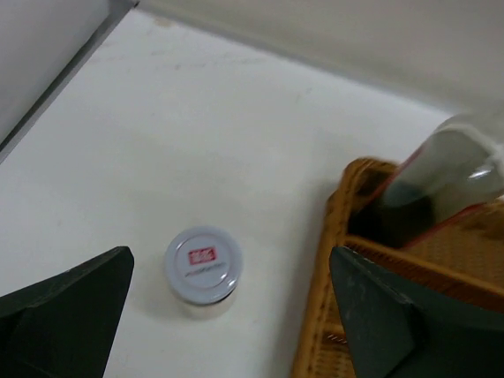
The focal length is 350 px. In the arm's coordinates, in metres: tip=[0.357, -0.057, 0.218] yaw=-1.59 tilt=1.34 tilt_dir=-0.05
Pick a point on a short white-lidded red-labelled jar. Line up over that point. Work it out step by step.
Short white-lidded red-labelled jar: pixel (203, 256)
Where the gripper would land: (211, 328)
Offset right in the image: about -0.011 m
Offset up in the image: about 0.041 m
Image right, in the arm's axes = (cos(yaw), sin(yaw)) = (cos(-1.59), sin(-1.59)) = (-0.019, -1.000)
Image up, in the arm's axes = (-sin(yaw), cos(yaw)) = (1.000, -0.019)
Move = offset right * image right + offset up * image up = -0.011 * (-0.019, -1.000) + 0.041 * (1.000, -0.019) = (0.041, 0.010) m
New position = tip + move = (0.357, -0.057) + (0.041, 0.010) = (0.398, -0.047) m
Length of the move = sqrt(0.041^2 + 0.010^2) = 0.042 m
Lined up to begin with (within 0.02 m)? 0.042 >= 0.02, so no
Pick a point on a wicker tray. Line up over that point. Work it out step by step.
Wicker tray: pixel (473, 260)
Where the gripper would land: (211, 328)
Offset right in the image: about 0.294 m
Offset up in the image: about 0.073 m
Image right, in the arm's axes = (cos(yaw), sin(yaw)) = (cos(-1.59), sin(-1.59)) = (-0.019, -1.000)
Image up, in the arm's axes = (-sin(yaw), cos(yaw)) = (1.000, -0.019)
Move = offset right * image right + offset up * image up = 0.294 * (-0.019, -1.000) + 0.073 * (1.000, -0.019) = (0.067, -0.295) m
New position = tip + move = (0.357, -0.057) + (0.067, -0.295) = (0.424, -0.352) m
Length of the move = sqrt(0.067^2 + (-0.295)^2) = 0.303 m
Lined up to begin with (within 0.02 m)? 0.303 >= 0.02, so no
